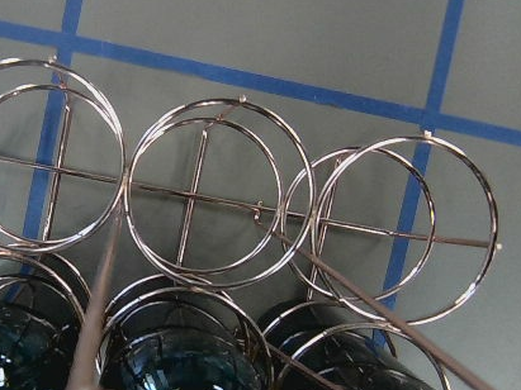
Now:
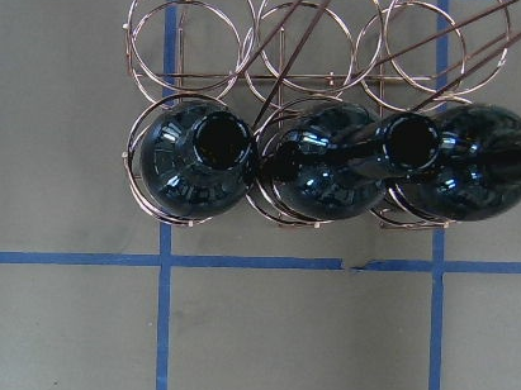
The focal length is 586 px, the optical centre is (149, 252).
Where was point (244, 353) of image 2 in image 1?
out of view
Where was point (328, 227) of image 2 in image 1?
out of view
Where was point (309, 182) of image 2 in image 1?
out of view
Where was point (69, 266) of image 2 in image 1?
out of view
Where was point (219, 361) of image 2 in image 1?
out of view
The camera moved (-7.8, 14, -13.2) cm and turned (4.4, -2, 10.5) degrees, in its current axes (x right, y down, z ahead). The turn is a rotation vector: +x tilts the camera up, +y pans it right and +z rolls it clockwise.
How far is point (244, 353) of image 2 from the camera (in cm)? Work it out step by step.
Match in image 1: out of view, so can't triangulate
Depth by eye ≈ 51.4 cm
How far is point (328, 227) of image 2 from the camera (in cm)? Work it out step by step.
Match in image 1: out of view, so can't triangulate
Depth by eye ≈ 51.2 cm
